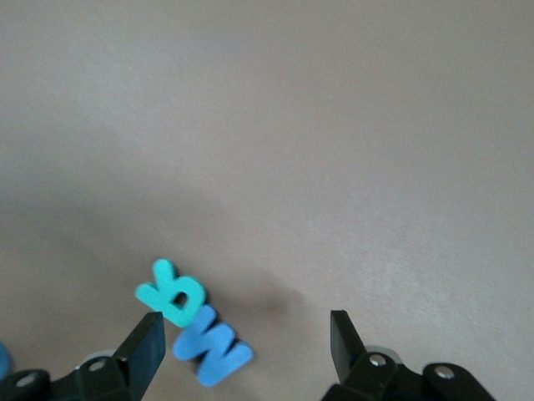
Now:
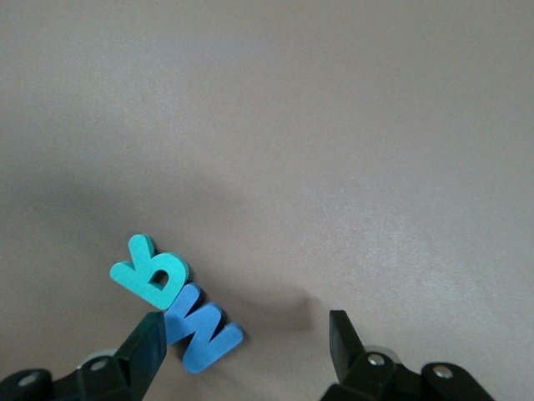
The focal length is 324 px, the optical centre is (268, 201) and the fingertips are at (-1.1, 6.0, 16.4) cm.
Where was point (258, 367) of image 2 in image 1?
[266, 382]
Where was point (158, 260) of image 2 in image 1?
[179, 283]
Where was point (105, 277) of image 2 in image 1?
[130, 297]
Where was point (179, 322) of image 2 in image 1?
[196, 339]
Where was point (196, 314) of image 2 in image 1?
[211, 332]
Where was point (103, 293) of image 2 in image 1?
[127, 311]
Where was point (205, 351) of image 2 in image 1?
[218, 366]
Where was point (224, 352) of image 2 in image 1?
[235, 367]
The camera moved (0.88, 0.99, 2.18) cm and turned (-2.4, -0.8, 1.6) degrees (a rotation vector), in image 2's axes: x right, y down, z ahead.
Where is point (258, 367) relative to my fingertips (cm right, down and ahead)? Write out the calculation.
Same point in image 1: (266, 382)
Lens distortion: small
With the camera's turn undone = (266, 382) rotated by (2.4, 0.8, -1.6) degrees = (275, 365)
Disparity in x = 275 − 258 = 17 px
Pixels from centre = 275 − 268 = 7 px
Depth = (focal length × move right − pixels from centre × move ahead) ÷ disparity = (324 × 0.88 − 7 × 2.18) ÷ 17 = (285.12 − 15.26) ÷ 17 = 269.86 ÷ 17 = 15.9 cm
Right of the camera = (x − centre x) × depth ÷ focal length = (258 − 268) × 15.9 ÷ 324 = -0.5 cm
Down from the camera = (y − centre y) × depth ÷ focal length = (367 − 201) × 15.9 ÷ 324 = 8.1 cm
Offset = (right, down, depth) − fingertips = (-0.5, 8.1, 15.9) − (-1.1, 6.0, 16.4) = (0.6, 2.1, -0.5) cm
Would closing now pinch that exact spot? no
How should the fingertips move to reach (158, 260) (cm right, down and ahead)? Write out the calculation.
Same point in image 1: (179, 283)
Lens distortion: small
With the camera's turn undone = (179, 283) rotated by (2.4, 0.8, -1.6) degrees = (187, 271)
Disparity in x = 187 − 158 = 29 px
Pixels from centre = 187 − 268 = -81 px
Depth = (focal length × move right − pixels from centre × move ahead) ÷ disparity = (324 × 0.88 − (-81) × 2.18) ÷ 29 = (285.12 − (-176.58)) ÷ 29 = 461.7 ÷ 29 = 15.9 cm
Right of the camera = (x − centre x) × depth ÷ focal length = (158 − 268) × 15.9 ÷ 324 = -5.4 cm
Down from the camera = (y − centre y) × depth ÷ focal length = (260 − 201) × 15.9 ÷ 324 = 2.9 cm
Offset = (right, down, depth) − fingertips = (-5.4, 2.9, 15.9) − (-1.1, 6.0, 16.4) = (-4.3, -3.1, -0.5) cm
Would closing now pinch that exact spot? no
